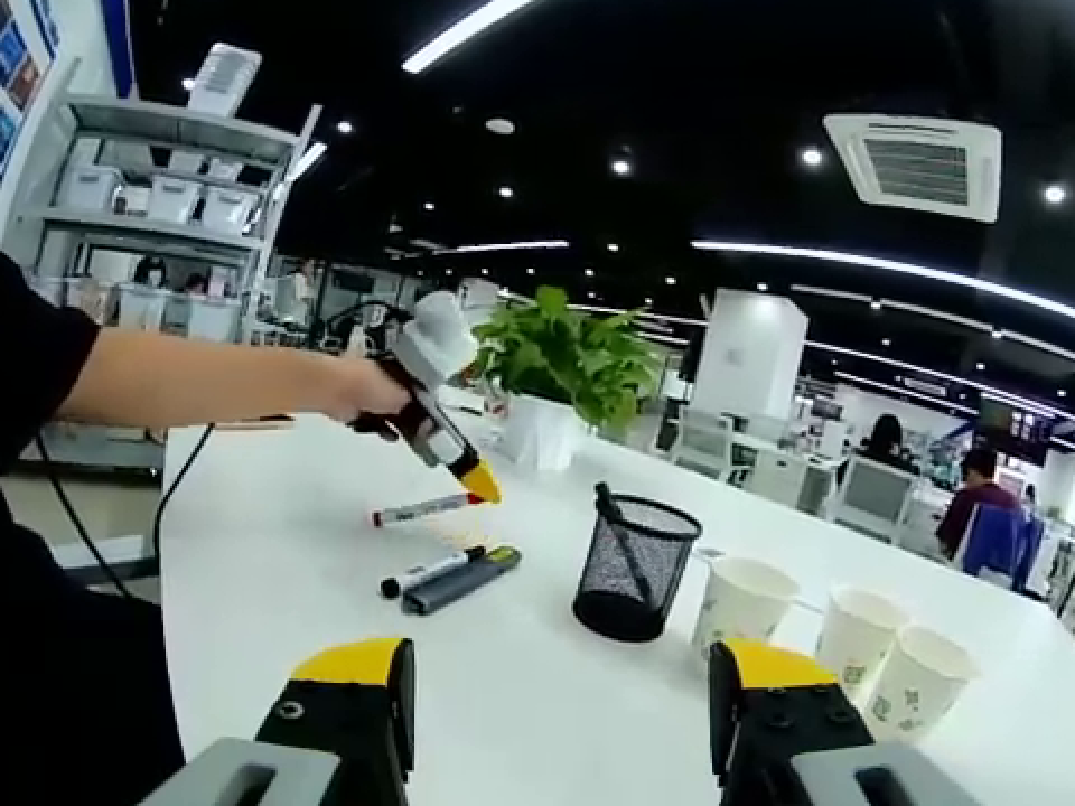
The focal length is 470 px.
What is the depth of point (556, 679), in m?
0.280
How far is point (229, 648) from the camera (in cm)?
21.1
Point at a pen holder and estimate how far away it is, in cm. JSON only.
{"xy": [641, 540], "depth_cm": 33.5}
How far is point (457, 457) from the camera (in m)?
0.411
